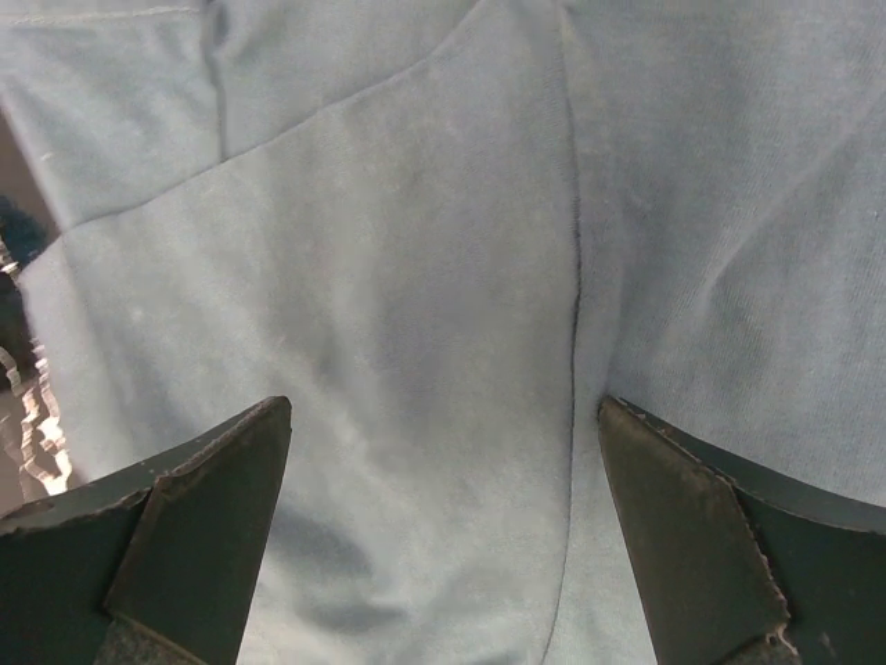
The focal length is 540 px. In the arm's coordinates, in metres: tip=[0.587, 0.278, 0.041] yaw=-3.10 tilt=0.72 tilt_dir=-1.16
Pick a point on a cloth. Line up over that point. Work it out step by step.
Cloth: pixel (435, 222)
Spot straight below the gripper: (461, 388)
Gap right in the image ~ -0.006 m
Gap up in the image ~ 0.050 m
Image right, in the arm's axes = (cos(yaw), sin(yaw)) = (cos(-3.10), sin(-3.10)) = (-0.999, -0.042)
Image up, in the arm's axes = (-sin(yaw), cos(yaw)) = (0.042, -0.999)
Move = gap right * image right + gap up * image up = -0.006 * (-0.999, -0.042) + 0.050 * (0.042, -0.999) = (0.008, -0.050) m
Target = tip + move = (0.587, 0.278) + (0.008, -0.050) = (0.595, 0.228) m
Distance to move = sqrt(0.008**2 + (-0.050)**2) = 0.051 m
Already lined up (within 0.02 m)? 0.051 >= 0.02, so no
